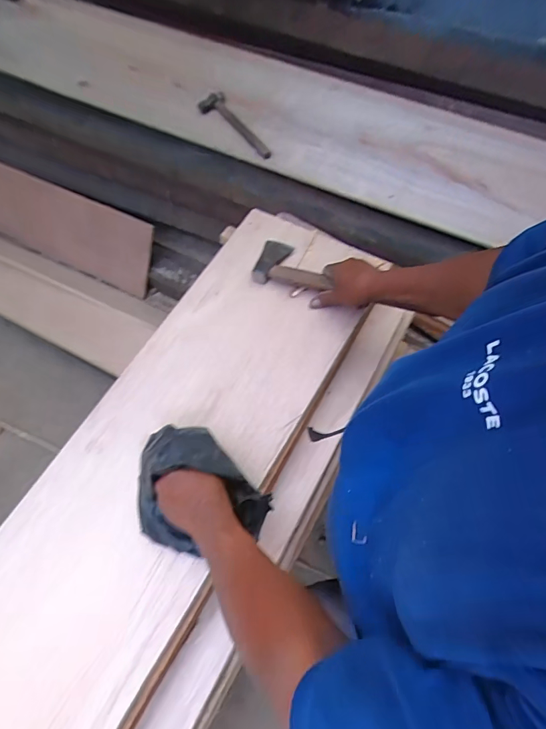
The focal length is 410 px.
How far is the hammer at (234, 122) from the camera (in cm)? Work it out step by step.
Edge pixels: (209, 93), (264, 159)
Actual span across the view ≈ 27.7 cm
Apparent span = √((264 − 209)² + (159 − 93)²) = 86 px
Depth = focal length × actual span / apparent span = 410 × 27.7 / 86 = 132.1 cm
